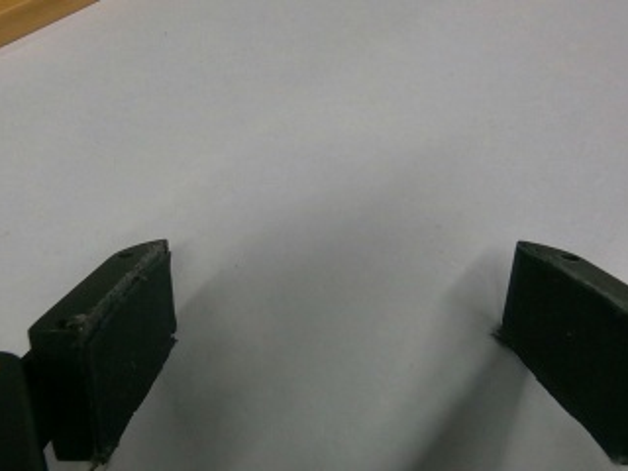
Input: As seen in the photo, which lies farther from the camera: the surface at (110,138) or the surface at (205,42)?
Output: The surface at (205,42).
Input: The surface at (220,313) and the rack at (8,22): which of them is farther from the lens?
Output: The rack at (8,22).
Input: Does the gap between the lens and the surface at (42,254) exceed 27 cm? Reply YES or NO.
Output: NO.
